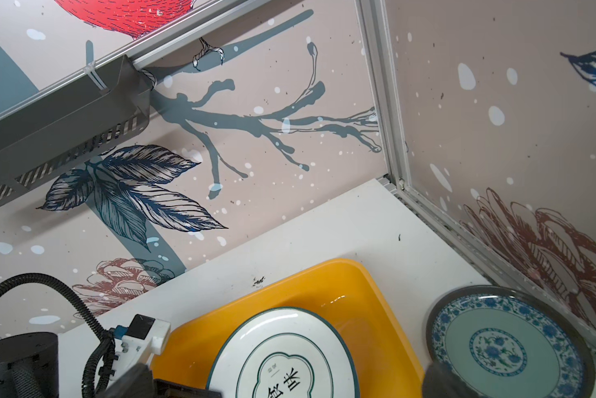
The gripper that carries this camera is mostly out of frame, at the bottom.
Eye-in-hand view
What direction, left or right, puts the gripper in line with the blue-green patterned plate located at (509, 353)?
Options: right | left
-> right
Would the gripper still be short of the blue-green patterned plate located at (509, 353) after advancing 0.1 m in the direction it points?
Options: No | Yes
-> Yes
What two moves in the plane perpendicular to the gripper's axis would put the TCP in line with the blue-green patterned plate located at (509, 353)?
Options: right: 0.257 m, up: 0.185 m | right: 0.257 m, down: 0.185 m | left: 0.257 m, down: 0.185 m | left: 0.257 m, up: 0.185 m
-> right: 0.257 m, down: 0.185 m
